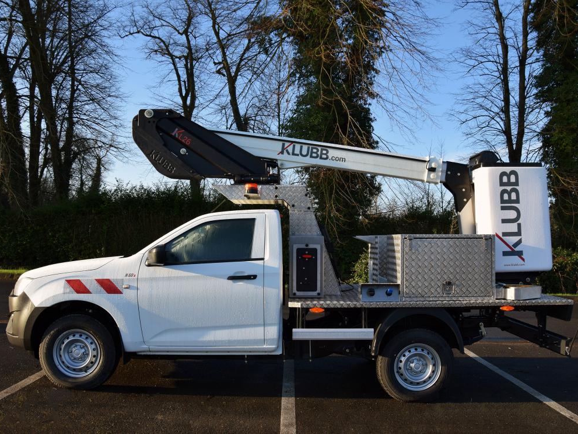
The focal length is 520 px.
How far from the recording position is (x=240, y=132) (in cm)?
660

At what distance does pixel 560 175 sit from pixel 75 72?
60.8ft

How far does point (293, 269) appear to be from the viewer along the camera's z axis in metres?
5.74

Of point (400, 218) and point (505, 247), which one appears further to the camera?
point (400, 218)

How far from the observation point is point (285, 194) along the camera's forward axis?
6204 mm

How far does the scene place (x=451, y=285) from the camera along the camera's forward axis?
5720mm

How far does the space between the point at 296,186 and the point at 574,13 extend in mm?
14256

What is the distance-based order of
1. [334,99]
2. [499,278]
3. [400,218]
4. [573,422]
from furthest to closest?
[400,218] → [334,99] → [499,278] → [573,422]

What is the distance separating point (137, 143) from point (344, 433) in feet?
13.6

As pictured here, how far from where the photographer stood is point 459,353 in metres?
8.14

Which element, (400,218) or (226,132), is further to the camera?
(400,218)

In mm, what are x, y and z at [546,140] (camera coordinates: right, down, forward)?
(8757, -2602, 17662)

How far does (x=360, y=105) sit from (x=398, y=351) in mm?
10146

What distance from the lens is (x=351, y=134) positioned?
47.3 feet

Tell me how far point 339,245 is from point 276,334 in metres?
10.4

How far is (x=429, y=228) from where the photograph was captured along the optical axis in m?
17.2

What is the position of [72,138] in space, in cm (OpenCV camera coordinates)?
(-891, -322, 2156)

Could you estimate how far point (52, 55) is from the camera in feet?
69.7

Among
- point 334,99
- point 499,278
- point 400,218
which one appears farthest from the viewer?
point 400,218

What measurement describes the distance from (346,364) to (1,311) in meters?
7.43

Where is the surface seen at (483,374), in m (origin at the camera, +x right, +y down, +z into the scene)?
(2.59, 2.08, 6.90)

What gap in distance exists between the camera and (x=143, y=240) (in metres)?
17.9

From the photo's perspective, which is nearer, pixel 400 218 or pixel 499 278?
pixel 499 278
